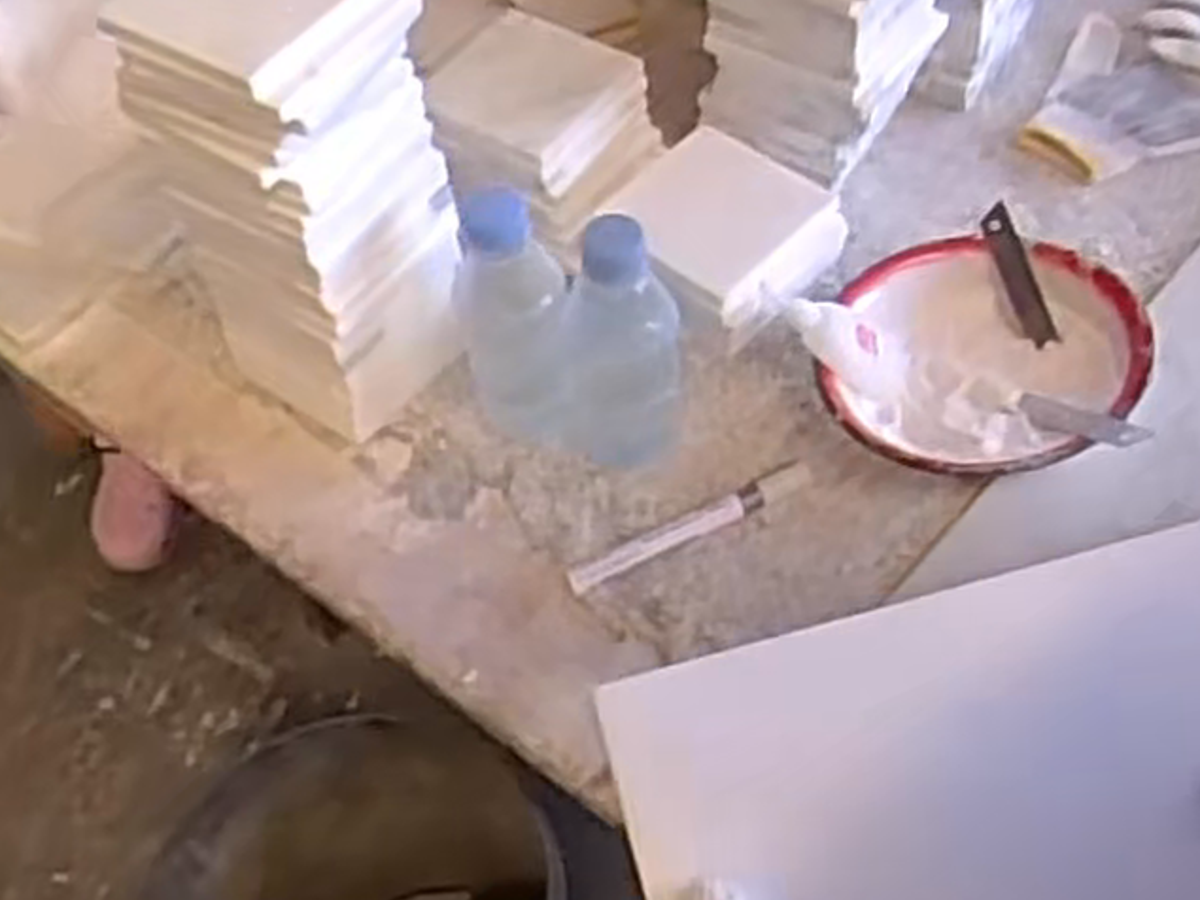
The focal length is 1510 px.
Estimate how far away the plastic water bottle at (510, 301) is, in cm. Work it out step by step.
Edge pixels: (512, 189), (512, 438)
Physical span ~ 13.4 cm
Span in the image = 438 - 189 = 249 px
Distance from the camera = focal length * physical span / span in the image = 1510 * 13.4 / 249 = 81.3 cm
